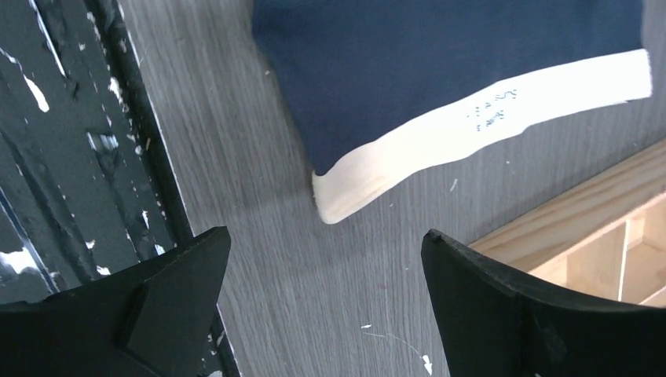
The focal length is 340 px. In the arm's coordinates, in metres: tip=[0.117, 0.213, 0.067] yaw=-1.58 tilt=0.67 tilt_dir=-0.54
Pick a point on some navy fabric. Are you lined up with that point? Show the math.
Navy fabric: pixel (375, 60)
Where the gripper would land if lowered vertically: (287, 196)
Offset right in the image ≈ 0.050 m
Offset up in the image ≈ 0.074 m
Image right, in the arm's axes = (cos(yaw), sin(yaw)) = (cos(-1.58), sin(-1.58)) = (-0.009, -1.000)
Image up, in the arm's axes = (-sin(yaw), cos(yaw)) = (1.000, -0.009)
Move = offset right × image right + offset up × image up = 0.050 × (-0.009, -1.000) + 0.074 × (1.000, -0.009) = (0.074, -0.051) m
New position = tip + move = (0.117, 0.213) + (0.074, -0.051) = (0.191, 0.162) m
Length of the move = √(0.074² + (-0.051)²) = 0.090 m
Lined up (within 0.02 m)? 0.090 ≥ 0.02, so no
